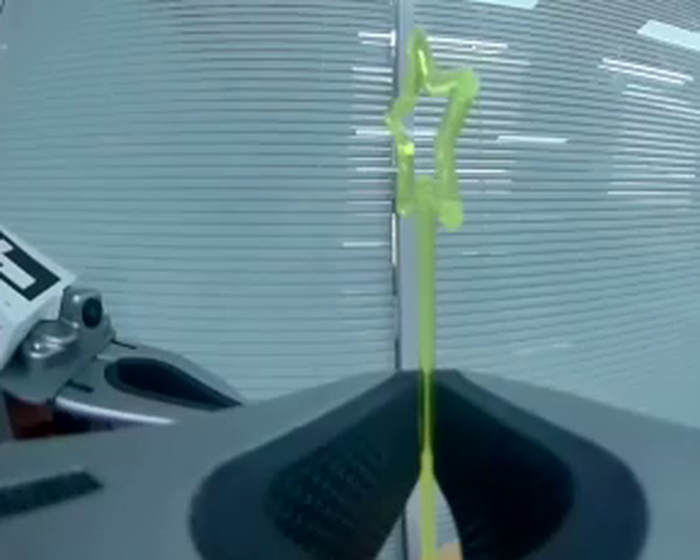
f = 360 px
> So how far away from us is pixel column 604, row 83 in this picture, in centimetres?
65.8
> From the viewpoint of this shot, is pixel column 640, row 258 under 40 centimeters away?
Nope
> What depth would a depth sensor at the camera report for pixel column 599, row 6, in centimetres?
63.1
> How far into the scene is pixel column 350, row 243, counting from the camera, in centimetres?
69.8
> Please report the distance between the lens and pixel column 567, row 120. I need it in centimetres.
67.1
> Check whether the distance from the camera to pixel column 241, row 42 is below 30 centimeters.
Nope
